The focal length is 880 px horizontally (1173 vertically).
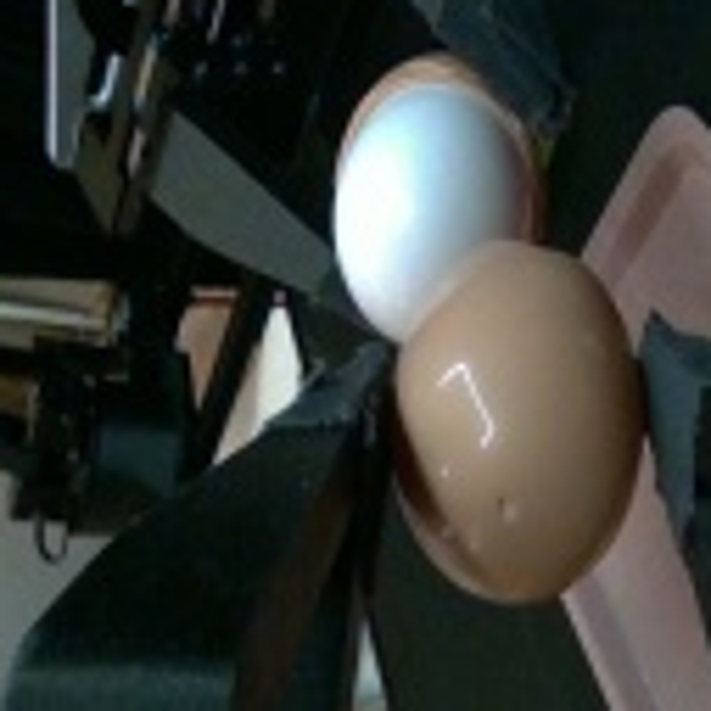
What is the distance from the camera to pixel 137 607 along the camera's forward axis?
84 mm

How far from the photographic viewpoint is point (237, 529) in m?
0.094

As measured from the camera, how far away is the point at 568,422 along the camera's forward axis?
0.125m

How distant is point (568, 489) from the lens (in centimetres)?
12.5

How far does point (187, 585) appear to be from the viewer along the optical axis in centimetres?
8.5

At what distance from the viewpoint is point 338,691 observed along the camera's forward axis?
0.117 metres

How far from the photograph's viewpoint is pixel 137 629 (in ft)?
0.265

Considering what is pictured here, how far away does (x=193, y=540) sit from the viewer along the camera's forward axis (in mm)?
93

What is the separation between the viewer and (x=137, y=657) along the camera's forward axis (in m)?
0.078
